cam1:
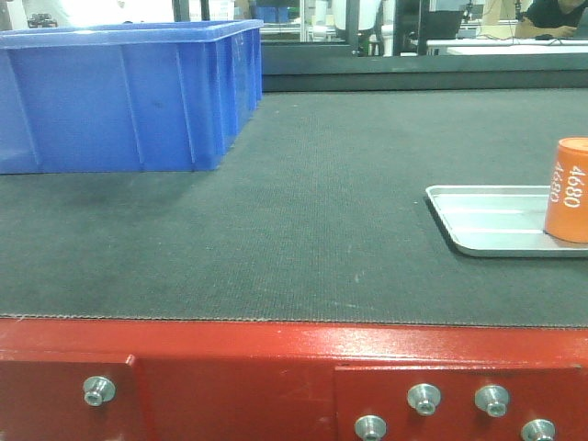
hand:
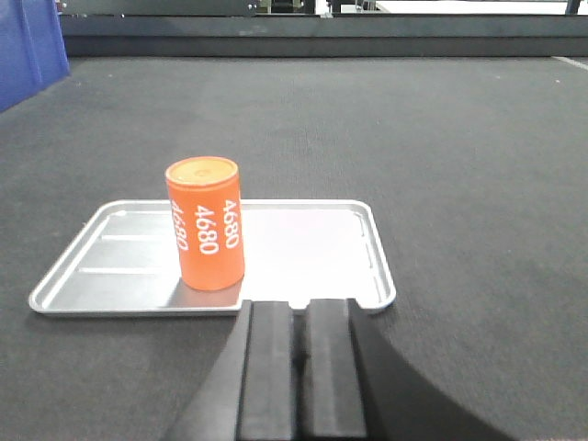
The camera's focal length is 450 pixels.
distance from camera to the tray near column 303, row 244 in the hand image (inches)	14.4
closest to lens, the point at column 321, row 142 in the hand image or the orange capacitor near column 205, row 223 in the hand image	orange capacitor near column 205, row 223 in the hand image
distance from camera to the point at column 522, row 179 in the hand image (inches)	18.4
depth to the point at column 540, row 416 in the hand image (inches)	9.1
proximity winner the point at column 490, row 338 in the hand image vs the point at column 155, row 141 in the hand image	point at column 490, row 338 in the hand image
